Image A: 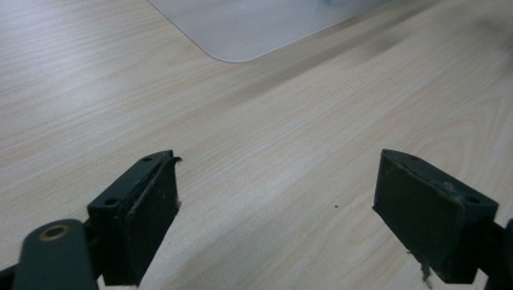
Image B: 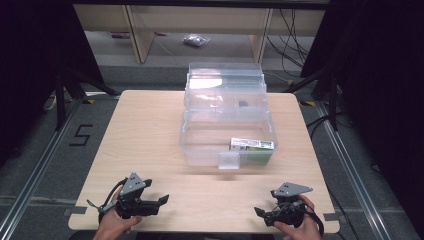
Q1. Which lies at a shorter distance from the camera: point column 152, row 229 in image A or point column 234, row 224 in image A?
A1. point column 152, row 229 in image A

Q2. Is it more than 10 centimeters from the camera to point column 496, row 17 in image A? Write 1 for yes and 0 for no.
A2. 1

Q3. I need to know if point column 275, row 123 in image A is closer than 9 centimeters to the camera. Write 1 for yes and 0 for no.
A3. 0

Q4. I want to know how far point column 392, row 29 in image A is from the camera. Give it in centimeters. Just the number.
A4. 28.3

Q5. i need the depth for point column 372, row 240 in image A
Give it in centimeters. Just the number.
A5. 14.3

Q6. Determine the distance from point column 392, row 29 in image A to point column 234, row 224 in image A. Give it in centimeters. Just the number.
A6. 27.3

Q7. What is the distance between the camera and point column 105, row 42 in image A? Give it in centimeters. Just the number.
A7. 21.2

